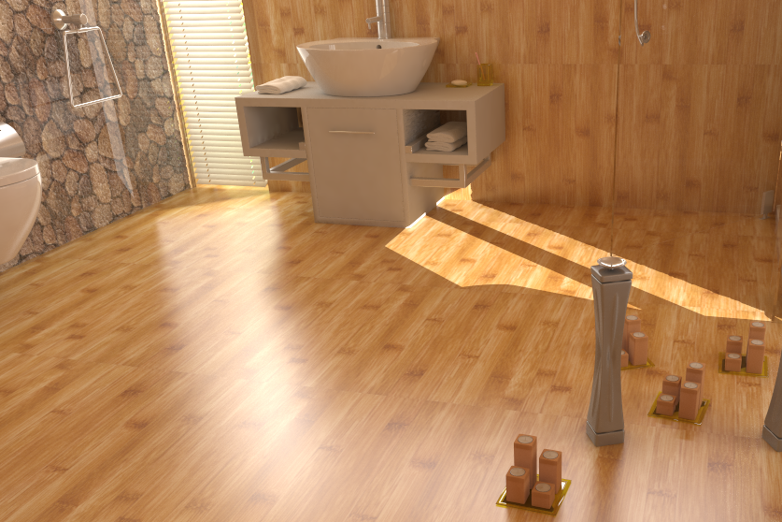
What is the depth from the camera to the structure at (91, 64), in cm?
360.2
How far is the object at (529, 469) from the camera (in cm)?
189.6
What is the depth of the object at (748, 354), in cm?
244.0
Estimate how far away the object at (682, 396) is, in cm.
222.3
